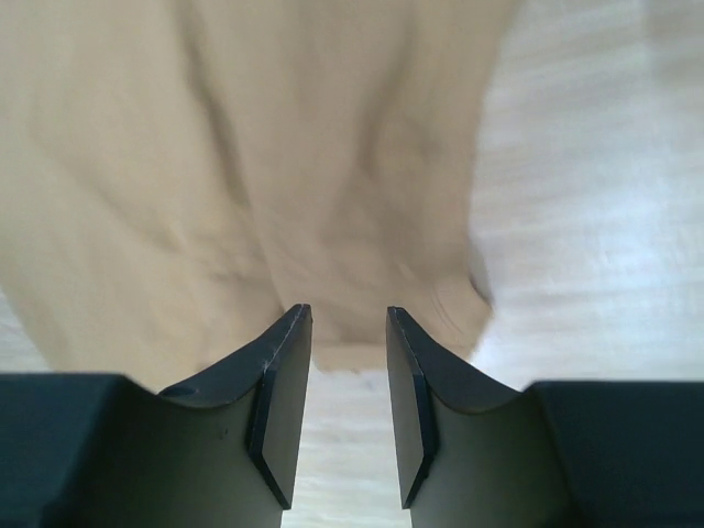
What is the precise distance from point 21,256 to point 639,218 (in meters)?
0.428

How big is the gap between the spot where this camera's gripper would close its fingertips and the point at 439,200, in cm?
10.7

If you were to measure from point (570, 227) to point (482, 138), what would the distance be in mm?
62

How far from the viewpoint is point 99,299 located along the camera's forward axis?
0.327m

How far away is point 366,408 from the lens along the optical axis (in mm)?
277

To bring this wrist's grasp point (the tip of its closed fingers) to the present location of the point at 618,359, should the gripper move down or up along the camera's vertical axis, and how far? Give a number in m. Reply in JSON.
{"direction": "down", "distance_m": 0.032}

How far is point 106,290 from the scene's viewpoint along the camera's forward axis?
0.323 meters

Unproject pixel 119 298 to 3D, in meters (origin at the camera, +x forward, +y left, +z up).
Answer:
(0.321, 0.176, -0.026)

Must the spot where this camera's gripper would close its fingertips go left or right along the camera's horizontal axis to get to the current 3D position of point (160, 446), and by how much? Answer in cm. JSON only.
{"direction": "left", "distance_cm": 1.6}

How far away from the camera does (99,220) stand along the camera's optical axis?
30.8 centimetres

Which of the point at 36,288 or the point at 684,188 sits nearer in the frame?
the point at 684,188

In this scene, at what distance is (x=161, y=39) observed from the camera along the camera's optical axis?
0.842ft

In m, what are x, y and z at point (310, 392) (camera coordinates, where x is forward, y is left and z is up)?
(0.288, 0.029, -0.086)

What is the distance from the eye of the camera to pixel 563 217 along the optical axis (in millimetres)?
213

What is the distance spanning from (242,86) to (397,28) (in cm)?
9.4

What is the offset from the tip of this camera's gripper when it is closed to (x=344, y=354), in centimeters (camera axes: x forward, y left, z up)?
(12.2, 0.3, -3.9)

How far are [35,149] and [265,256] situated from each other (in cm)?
19.7

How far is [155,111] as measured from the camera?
27.0 cm

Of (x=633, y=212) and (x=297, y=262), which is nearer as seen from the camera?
(x=633, y=212)

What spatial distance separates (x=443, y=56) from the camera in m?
0.211

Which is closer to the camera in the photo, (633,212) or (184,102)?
(633,212)

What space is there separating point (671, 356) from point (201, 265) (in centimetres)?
27.6

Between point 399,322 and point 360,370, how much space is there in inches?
6.19

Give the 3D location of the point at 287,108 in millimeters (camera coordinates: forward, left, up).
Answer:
(243, 37, 88)

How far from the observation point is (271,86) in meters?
0.243

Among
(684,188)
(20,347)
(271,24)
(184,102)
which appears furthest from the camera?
(20,347)

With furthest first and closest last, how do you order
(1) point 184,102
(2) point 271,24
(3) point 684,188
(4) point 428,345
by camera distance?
(1) point 184,102 → (2) point 271,24 → (3) point 684,188 → (4) point 428,345
